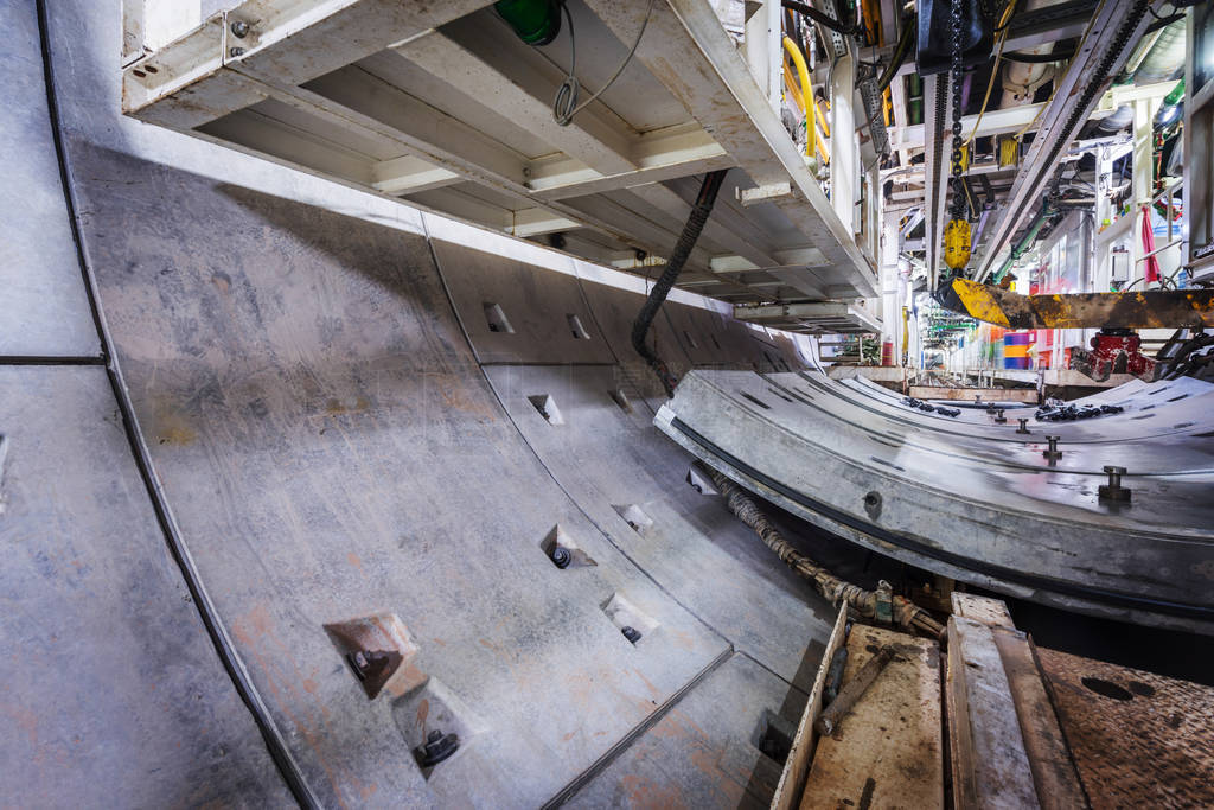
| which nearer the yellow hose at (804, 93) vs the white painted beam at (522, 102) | the white painted beam |
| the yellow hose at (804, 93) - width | 0.2 feet |
